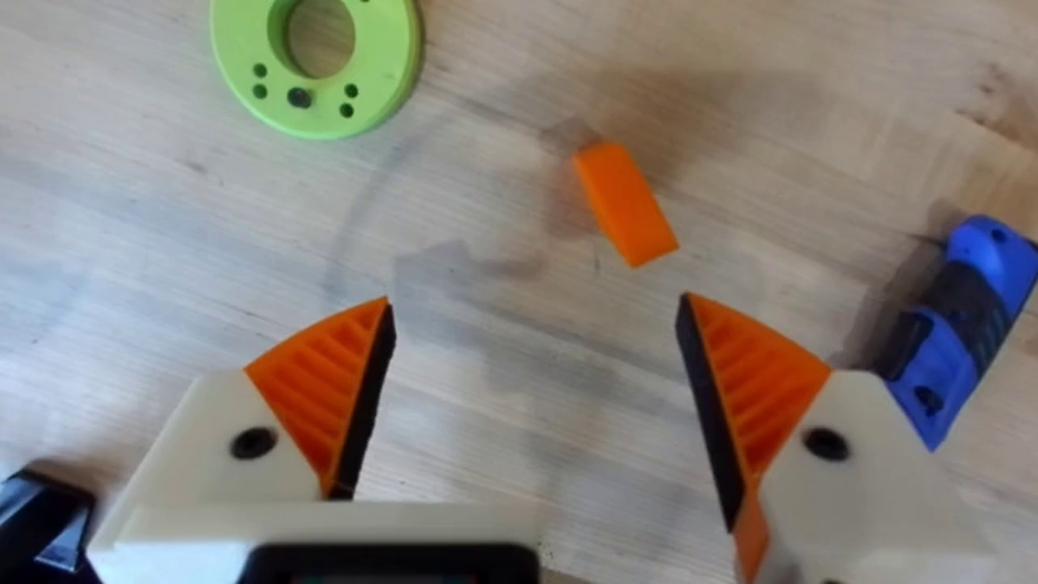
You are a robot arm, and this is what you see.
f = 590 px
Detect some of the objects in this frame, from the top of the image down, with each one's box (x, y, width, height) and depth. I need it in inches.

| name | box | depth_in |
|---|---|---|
| green round disc | [211, 0, 211, 140] | 10.1 |
| black plastic part | [287, 88, 26, 21] | 10.2 |
| orange rectangular block | [573, 141, 107, 127] | 8.7 |
| blue utility knife | [874, 216, 164, 235] | 11.4 |
| black plastic part | [921, 261, 91, 117] | 11.3 |
| black plastic part | [874, 311, 60, 70] | 11.7 |
| black plastic part | [0, 469, 96, 113] | 12.5 |

